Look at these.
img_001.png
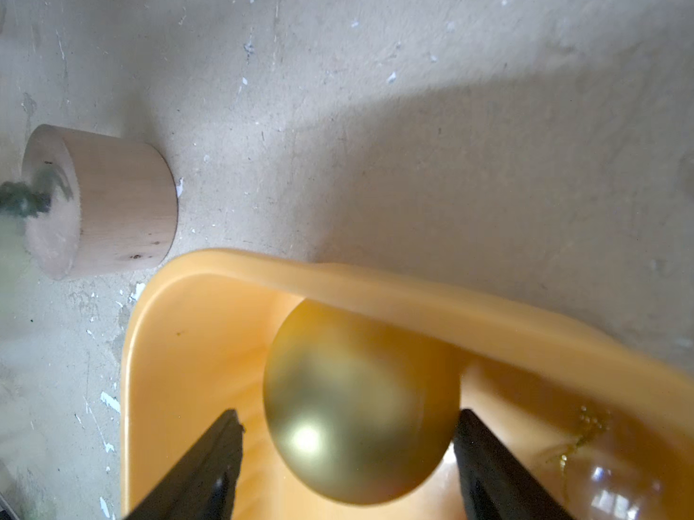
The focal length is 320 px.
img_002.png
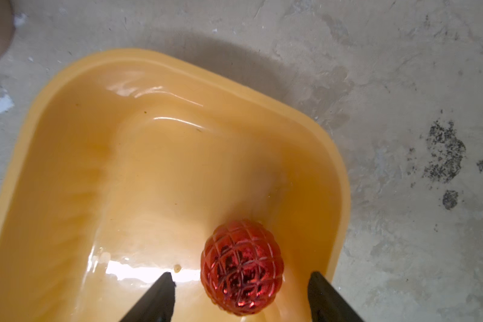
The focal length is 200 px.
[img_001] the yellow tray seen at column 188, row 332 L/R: Left.
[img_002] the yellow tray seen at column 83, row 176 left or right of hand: Left.
